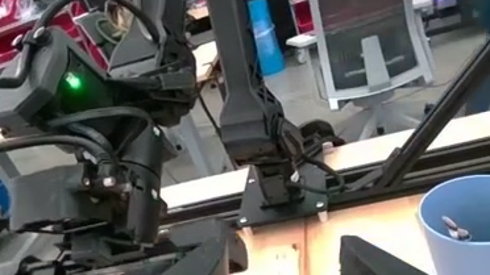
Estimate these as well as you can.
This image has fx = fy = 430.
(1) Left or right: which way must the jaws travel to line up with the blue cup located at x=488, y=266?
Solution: right
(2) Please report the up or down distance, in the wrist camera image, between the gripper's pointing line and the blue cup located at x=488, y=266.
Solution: down by 10.0 cm
